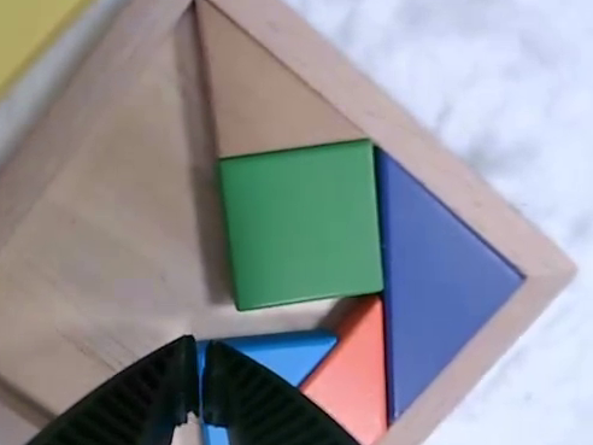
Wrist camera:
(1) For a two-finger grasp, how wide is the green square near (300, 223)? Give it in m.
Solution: 0.03 meters
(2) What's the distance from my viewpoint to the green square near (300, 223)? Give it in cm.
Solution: 12 centimeters
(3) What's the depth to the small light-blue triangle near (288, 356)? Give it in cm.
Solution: 13 centimeters
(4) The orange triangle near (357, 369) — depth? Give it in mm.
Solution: 130 millimeters
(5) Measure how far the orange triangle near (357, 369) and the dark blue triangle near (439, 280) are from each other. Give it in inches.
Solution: 1 inch
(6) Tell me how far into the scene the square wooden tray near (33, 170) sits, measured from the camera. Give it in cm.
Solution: 12 centimeters
